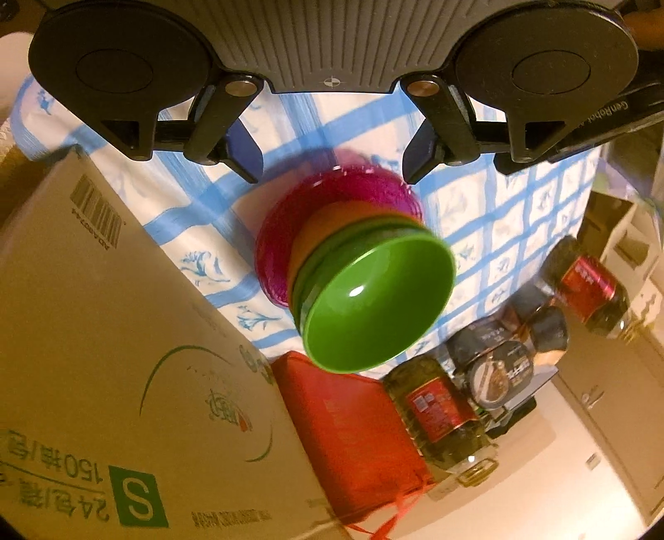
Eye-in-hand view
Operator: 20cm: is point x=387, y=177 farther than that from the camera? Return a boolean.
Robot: True
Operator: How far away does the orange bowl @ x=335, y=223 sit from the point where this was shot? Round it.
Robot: ~25cm
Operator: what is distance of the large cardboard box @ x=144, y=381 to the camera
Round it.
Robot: ~15cm
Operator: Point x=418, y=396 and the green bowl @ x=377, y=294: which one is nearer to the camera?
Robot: The green bowl @ x=377, y=294
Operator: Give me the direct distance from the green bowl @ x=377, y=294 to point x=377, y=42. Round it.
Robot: ~29cm
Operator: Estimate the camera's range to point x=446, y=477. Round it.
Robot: ~118cm
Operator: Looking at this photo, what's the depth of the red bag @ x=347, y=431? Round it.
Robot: ~42cm
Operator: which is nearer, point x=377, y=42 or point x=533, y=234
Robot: Point x=377, y=42
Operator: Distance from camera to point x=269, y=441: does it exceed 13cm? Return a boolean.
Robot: True
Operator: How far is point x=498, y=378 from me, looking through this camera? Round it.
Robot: ~61cm
